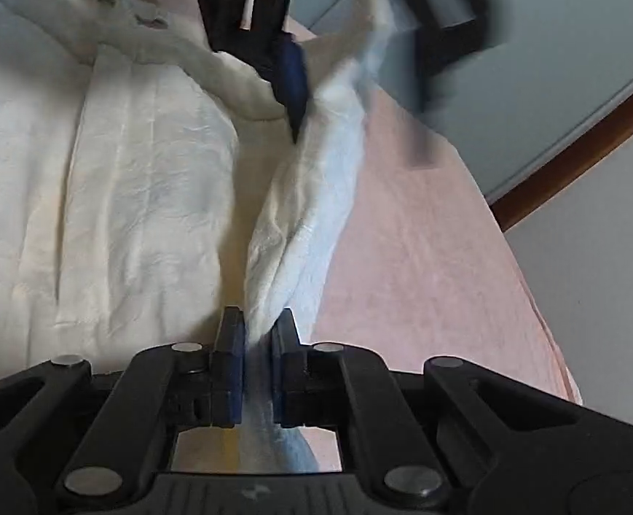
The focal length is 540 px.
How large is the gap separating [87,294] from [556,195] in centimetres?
143.2

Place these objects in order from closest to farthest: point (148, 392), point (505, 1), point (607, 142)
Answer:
point (148, 392)
point (505, 1)
point (607, 142)

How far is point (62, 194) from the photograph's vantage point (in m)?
0.194

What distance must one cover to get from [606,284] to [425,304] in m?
1.064

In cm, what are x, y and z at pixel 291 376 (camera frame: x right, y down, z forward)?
(-0.4, 2.2, 10.0)

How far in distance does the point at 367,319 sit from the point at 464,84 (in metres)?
0.915

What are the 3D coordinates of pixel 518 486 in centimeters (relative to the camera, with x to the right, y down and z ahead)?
(2.6, 2.9, 6.1)

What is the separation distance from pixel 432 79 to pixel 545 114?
1172 mm

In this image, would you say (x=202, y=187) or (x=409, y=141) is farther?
(x=409, y=141)

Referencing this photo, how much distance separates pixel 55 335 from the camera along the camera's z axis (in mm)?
157

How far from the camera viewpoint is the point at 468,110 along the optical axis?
1.158 m

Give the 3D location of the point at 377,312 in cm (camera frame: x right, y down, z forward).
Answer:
(3.7, 3.3, 32.7)

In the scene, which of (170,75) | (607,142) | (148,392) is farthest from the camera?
(607,142)

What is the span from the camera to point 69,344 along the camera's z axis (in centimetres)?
15.6

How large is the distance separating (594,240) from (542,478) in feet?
4.589

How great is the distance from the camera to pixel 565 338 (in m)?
1.268

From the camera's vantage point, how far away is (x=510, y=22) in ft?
3.181

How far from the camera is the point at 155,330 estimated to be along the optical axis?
15.3cm

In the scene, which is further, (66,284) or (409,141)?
(409,141)

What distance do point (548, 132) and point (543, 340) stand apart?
2.989 feet

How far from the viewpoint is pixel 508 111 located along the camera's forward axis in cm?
118.7

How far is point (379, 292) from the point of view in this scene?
0.341 meters

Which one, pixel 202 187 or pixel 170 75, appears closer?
pixel 202 187
